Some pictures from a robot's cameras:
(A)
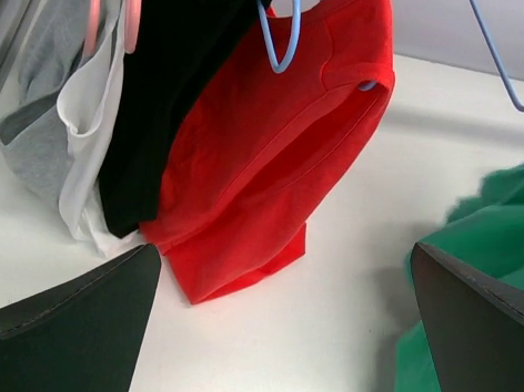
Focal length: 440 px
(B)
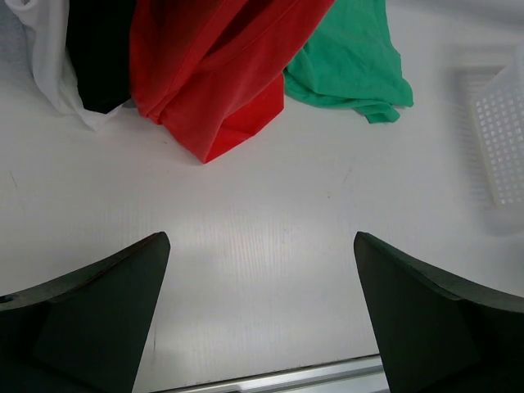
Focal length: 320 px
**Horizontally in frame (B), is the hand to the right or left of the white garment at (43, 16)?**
right

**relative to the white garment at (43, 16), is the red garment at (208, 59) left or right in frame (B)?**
right

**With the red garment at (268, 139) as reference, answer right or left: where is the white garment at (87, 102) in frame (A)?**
left

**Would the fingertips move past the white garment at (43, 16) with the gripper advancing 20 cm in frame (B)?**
yes

